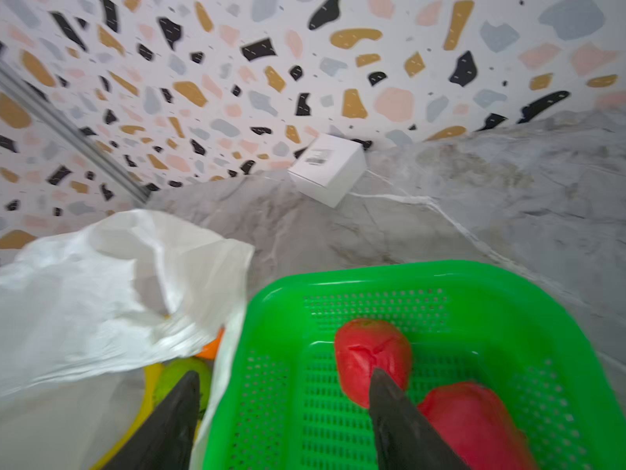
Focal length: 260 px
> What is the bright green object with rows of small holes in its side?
a plastic basket
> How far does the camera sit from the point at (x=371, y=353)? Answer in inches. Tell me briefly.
Estimated at 9.2 inches.
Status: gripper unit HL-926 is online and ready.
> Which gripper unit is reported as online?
HL-926
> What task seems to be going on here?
sorting or moving produce
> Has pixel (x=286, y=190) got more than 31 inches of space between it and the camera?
Nope
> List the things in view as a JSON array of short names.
["green basket", "two red fruits or vegetables", "white bag", "green round item", "yellow item", "orange item", "small white box", "white cord", "grey marbled surface", "speckled wall", "dark gripper fingers"]
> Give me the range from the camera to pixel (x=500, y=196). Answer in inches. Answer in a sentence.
Pixel (x=500, y=196) sits about 13.8 inches away.
